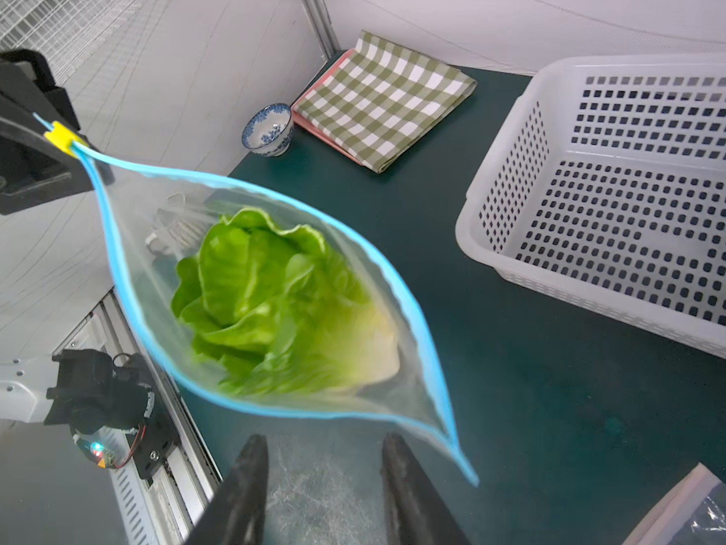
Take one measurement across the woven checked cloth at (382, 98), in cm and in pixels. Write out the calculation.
True size: about 23.3 cm
Edges: (339, 146), (423, 55)
Apparent size = sqrt((423 - 339)^2 + (146 - 55)^2) = 124 px
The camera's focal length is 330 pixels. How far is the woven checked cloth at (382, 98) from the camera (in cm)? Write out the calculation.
Depth = focal length * true size / apparent size = 330 * 23.3 / 124 = 62.0 cm
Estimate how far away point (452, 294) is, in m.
0.428
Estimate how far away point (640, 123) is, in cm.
38.1
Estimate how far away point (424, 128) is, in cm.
57.0
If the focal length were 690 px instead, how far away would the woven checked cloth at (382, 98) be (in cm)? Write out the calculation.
Depth = focal length * true size / apparent size = 690 * 23.3 / 124 = 129.7 cm
